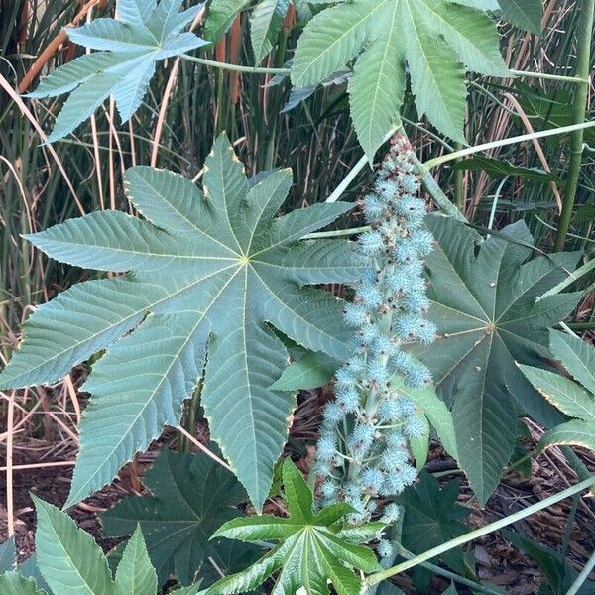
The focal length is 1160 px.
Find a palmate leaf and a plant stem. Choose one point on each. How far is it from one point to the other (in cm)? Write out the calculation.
Palmate leaf: at (491, 337), depth ~ 126.1 cm
Plant stem: at (235, 66), depth ~ 126.5 cm
Offset in the image plane ~ 40.6 cm
Depth offset = 126.5 - 126.1 = 0.4 cm
Total distance = sqrt(offset in the image plane**2 + depth offset**2) = sqrt(40.6**2 + 0.4**2) = 40.6 cm
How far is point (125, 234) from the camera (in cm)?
116.0
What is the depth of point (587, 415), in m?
1.093
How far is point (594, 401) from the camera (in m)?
1.104
